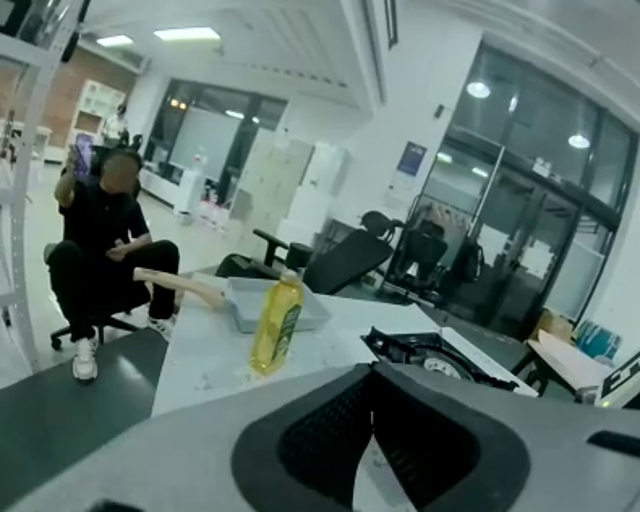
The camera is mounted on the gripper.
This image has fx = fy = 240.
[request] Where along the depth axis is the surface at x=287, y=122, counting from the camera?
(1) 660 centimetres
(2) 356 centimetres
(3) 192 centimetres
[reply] (2) 356 centimetres
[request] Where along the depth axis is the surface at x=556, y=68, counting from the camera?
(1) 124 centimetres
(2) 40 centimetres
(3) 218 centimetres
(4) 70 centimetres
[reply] (3) 218 centimetres
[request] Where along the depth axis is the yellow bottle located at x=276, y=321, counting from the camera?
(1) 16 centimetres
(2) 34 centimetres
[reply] (2) 34 centimetres
